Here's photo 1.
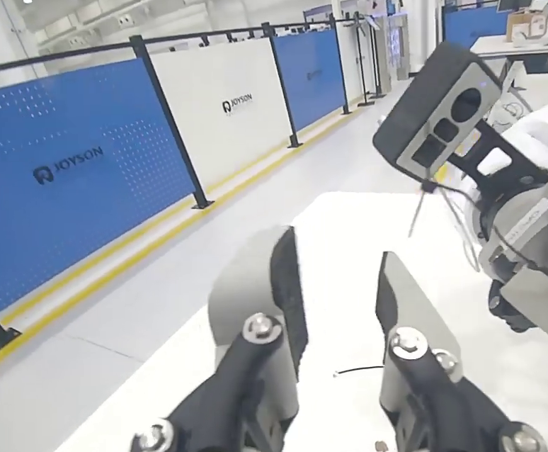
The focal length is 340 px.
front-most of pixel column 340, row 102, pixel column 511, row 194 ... pixel column 511, row 194
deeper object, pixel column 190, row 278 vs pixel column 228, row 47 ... pixel column 228, row 47
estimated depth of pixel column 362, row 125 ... 3.83m
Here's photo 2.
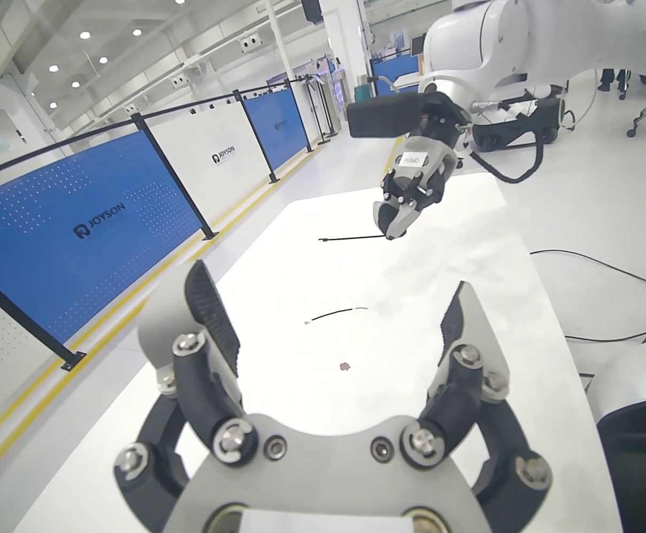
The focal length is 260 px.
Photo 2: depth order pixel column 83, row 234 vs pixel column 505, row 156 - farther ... pixel column 505, row 156
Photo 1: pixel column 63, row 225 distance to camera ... 2.05m
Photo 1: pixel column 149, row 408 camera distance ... 0.42m
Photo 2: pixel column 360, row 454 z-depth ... 0.06m
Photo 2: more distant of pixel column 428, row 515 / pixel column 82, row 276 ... pixel column 82, row 276
